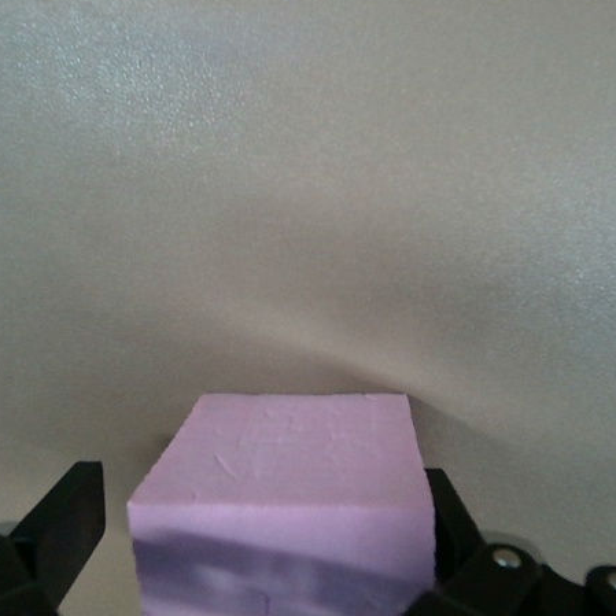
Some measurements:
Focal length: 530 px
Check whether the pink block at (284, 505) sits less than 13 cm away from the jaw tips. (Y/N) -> Y.
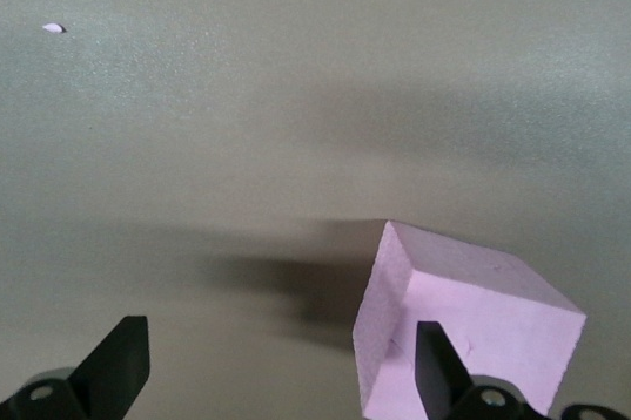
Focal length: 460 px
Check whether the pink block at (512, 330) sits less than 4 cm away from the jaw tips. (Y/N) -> N.
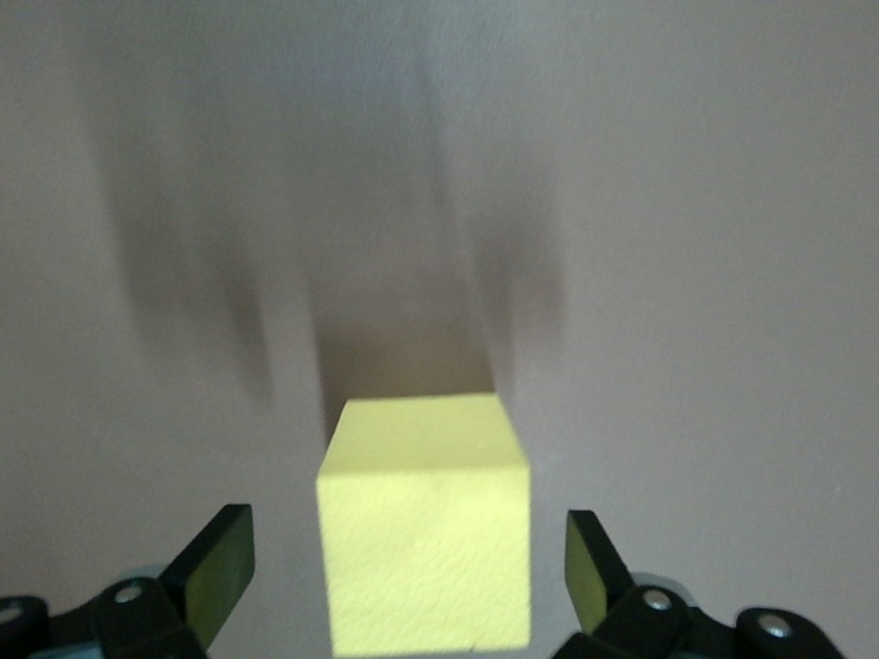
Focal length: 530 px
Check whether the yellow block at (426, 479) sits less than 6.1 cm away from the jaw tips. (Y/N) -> Y.
